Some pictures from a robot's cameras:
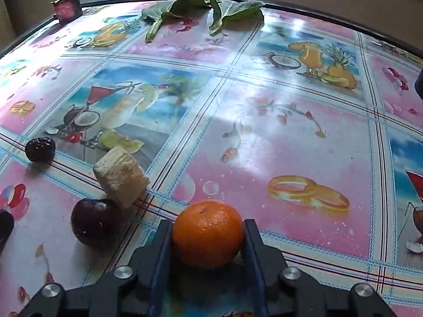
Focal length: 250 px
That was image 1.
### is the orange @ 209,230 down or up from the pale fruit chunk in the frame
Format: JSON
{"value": "down"}

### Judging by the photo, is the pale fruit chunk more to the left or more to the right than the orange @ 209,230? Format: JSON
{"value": "left"}

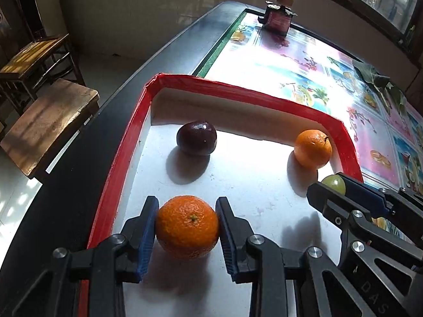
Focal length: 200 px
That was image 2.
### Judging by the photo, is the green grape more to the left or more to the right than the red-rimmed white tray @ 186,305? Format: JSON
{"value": "right"}

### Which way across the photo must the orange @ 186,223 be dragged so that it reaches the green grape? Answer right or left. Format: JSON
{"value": "right"}

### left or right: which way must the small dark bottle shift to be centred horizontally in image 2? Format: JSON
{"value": "left"}

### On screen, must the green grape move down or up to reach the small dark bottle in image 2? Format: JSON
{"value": "up"}

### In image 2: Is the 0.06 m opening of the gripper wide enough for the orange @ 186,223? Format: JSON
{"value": true}

